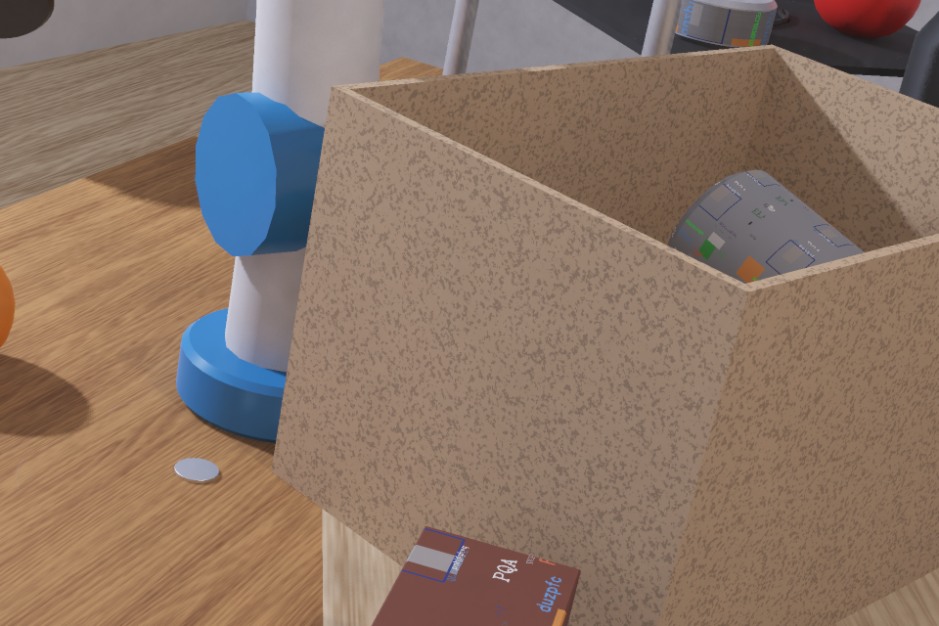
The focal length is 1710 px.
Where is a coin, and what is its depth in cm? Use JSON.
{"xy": [197, 470], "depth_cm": 91.2}
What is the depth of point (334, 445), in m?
0.888
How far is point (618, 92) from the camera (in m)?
1.002
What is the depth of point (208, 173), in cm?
94.6
